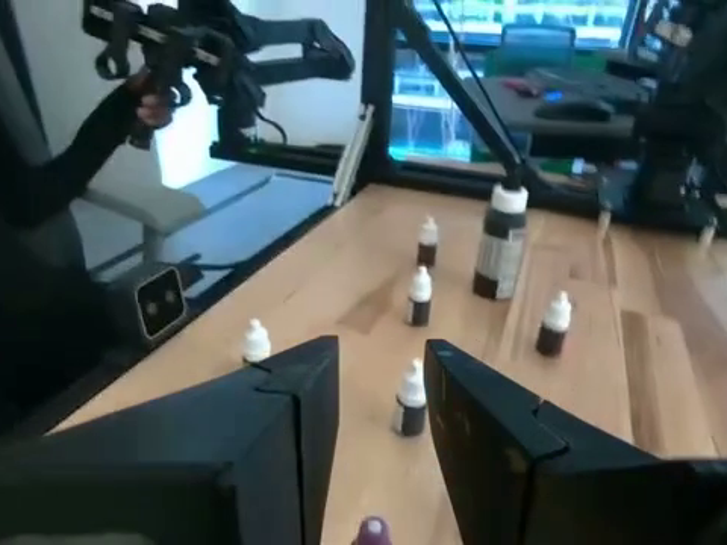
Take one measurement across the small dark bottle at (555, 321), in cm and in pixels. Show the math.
Real size ≈ 4.8 cm
Opposite edges: (546, 354), (565, 292)
Apparent size = √((565 - 546)² + (354 - 292)²) = 65 px
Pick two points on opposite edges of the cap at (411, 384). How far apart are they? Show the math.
Real size ≈ 2.3 cm
Opposite edges: (411, 365), (411, 406)
Apparent size = 406 - 365 = 41 px
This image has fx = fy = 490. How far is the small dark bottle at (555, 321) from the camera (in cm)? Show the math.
Distance from the camera = focal length · real size / apparent size = 490 · 4.8 / 65 = 36.2 cm
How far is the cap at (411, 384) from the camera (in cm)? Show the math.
Distance from the camera = focal length · real size / apparent size = 490 · 2.3 / 41 = 27.5 cm
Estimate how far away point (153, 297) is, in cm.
34.6
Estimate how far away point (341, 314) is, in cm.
40.4
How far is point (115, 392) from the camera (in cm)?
31.1
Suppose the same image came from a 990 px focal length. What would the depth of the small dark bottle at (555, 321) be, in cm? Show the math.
Distance from the camera = focal length · real size / apparent size = 990 · 4.8 / 65 = 73.1 cm
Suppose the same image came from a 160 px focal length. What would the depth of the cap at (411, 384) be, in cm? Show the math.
Distance from the camera = focal length · real size / apparent size = 160 · 2.3 / 41 = 9.0 cm
